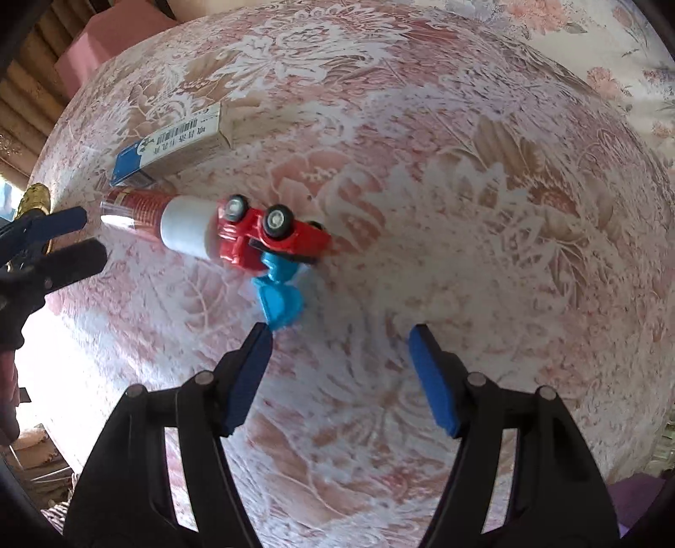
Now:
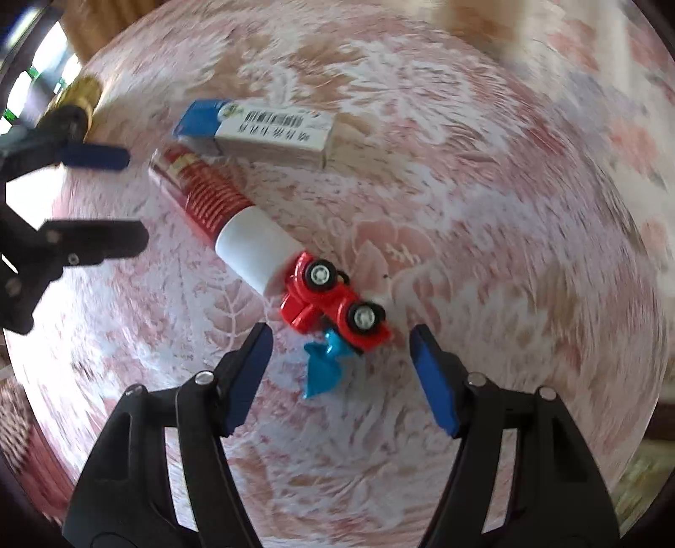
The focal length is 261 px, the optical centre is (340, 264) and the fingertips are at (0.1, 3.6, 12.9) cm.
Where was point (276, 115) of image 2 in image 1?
[177, 128]
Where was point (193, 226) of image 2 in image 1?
[148, 240]
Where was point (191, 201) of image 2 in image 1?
[135, 215]
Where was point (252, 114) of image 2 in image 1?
[161, 136]
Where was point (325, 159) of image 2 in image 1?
[228, 139]
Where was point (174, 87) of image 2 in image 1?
[103, 157]
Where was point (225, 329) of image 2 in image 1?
[197, 310]
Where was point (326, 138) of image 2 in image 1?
[219, 122]
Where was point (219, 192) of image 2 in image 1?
[152, 198]
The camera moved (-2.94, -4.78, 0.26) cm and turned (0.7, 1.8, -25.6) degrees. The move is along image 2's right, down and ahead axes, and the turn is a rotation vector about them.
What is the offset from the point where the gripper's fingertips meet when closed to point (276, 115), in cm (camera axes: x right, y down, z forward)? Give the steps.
Same point in image 1: (177, 128)
Lens distortion: too large to triangulate
Depth: about 14.0 cm
Right of the camera: about -4.0 cm
Down from the camera: about -9.3 cm
Offset = (right, down, depth) - fingertips = (-4.0, -9.3, 14.0) - (0.1, 3.6, 12.9) = (-4.1, -12.9, 1.1) cm
Between the fingers? no
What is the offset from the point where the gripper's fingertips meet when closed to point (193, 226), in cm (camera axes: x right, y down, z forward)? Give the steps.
Same point in image 1: (148, 240)
Lens distortion: too large to triangulate
Depth: about 12.6 cm
Right of the camera: about -8.0 cm
Down from the camera: about -2.1 cm
Offset = (right, down, depth) - fingertips = (-8.0, -2.1, 12.6) - (0.1, 3.6, 12.9) = (-8.1, -5.7, -0.3) cm
Between the fingers? no
